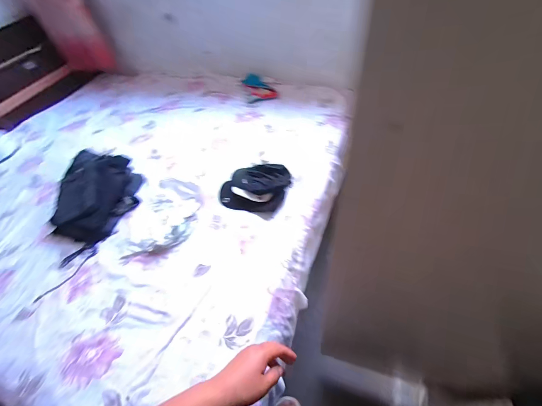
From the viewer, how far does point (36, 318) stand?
2.872 feet

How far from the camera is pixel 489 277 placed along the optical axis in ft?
2.157

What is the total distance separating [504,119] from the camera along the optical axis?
2.140 feet

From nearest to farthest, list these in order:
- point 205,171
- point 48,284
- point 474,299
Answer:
point 474,299 < point 48,284 < point 205,171

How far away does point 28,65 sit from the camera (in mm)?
1955

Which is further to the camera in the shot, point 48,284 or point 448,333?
point 48,284

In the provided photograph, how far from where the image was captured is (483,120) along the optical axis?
68.6 centimetres

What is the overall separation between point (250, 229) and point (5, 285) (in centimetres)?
92.3

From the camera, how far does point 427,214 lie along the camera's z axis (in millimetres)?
781

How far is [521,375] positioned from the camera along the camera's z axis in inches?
24.71

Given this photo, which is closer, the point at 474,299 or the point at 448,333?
the point at 474,299

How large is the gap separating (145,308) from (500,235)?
3.347 ft

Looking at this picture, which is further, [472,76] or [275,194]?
[275,194]

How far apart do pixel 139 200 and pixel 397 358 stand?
1278 mm

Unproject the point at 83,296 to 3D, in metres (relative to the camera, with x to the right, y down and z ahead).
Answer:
(-0.648, 0.322, 0.899)

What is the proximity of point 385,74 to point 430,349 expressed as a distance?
907 mm

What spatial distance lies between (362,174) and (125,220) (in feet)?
3.112

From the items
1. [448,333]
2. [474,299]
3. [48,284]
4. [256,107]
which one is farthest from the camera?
[256,107]

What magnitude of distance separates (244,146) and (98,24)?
1910 millimetres

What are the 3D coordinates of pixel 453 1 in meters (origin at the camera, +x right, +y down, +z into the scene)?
(0.490, -0.544, 0.701)

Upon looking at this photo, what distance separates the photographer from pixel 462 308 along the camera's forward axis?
71.2 cm

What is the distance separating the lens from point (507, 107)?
2.119 feet

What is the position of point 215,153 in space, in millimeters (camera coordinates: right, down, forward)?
(-283, -250, 1315)
